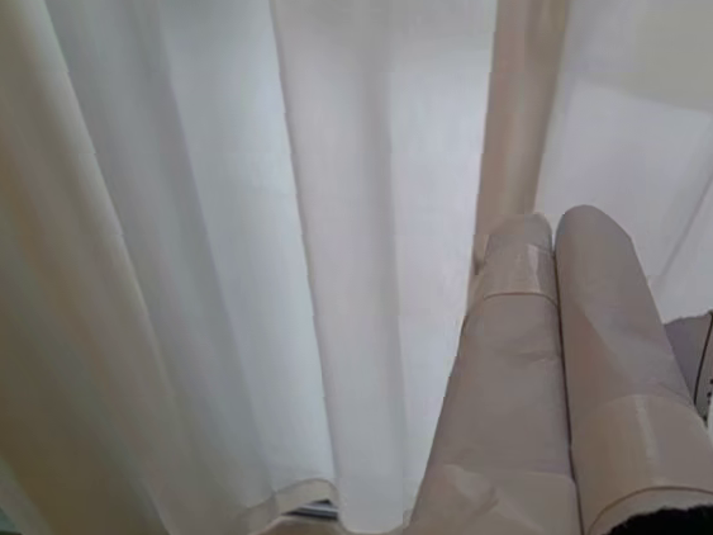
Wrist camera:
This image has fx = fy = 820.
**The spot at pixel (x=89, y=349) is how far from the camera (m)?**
Around 0.731 m

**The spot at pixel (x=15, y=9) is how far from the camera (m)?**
Around 0.528 m

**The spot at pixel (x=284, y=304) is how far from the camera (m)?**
Around 0.764 m

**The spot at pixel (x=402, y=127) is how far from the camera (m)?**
Around 0.572 m

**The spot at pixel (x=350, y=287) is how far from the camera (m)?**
Around 0.699 m

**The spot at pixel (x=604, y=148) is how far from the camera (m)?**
Around 0.562 m

